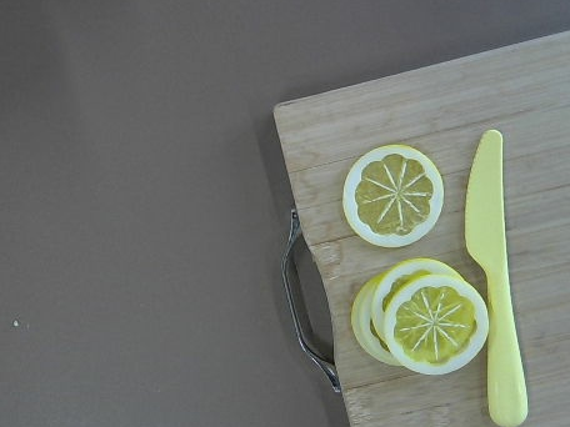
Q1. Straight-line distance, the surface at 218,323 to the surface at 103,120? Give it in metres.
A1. 0.142m.

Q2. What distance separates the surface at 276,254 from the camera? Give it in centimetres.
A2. 35.5cm.

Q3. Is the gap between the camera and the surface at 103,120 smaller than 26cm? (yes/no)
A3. No.

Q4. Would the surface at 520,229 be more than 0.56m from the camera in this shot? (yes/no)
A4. No.

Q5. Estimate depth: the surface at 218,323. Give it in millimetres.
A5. 360mm.

